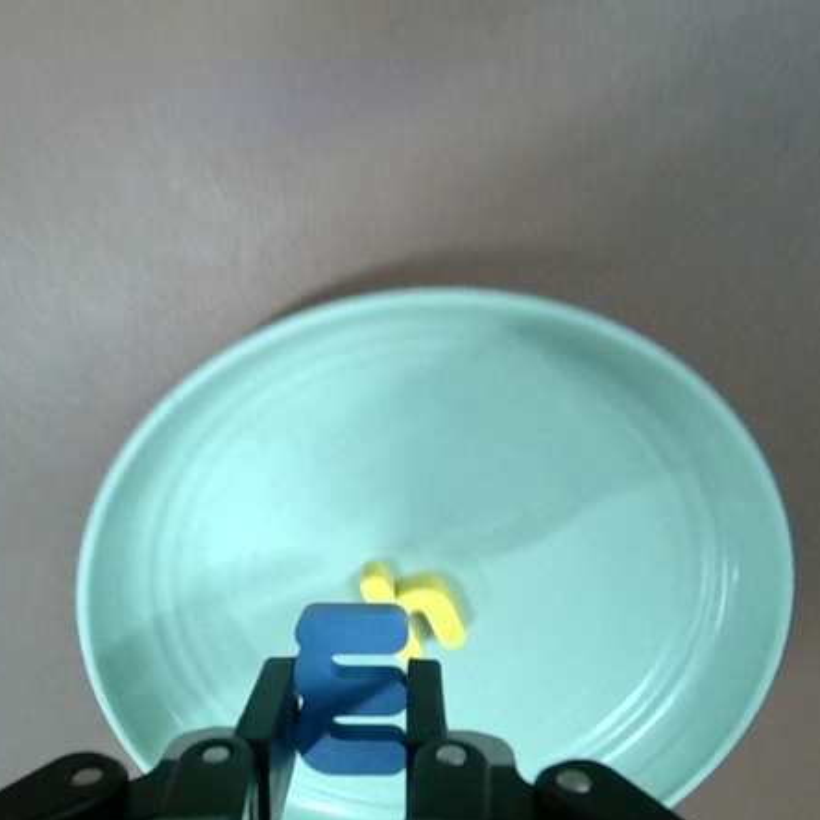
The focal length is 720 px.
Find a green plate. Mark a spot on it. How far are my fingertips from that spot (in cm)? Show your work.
Where the fingertips would meet: at (350, 721), depth ~ 16.4 cm
Green plate: at (506, 444), depth ~ 20.3 cm
Ahead = object depth - fingertip depth = 20.3 - 16.4 = 3.9 cm
Right of the fingertips ~ 4.2 cm
Down from the fingertips ~ -6.4 cm
Distance = sqrt(ahead**2 + right**2 + down**2) = sqrt(3.9**2 + 4.2**2 + (-6.4)**2) = 8.6 cm
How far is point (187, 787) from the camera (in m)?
0.11
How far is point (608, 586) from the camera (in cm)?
22.0
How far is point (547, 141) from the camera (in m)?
0.18
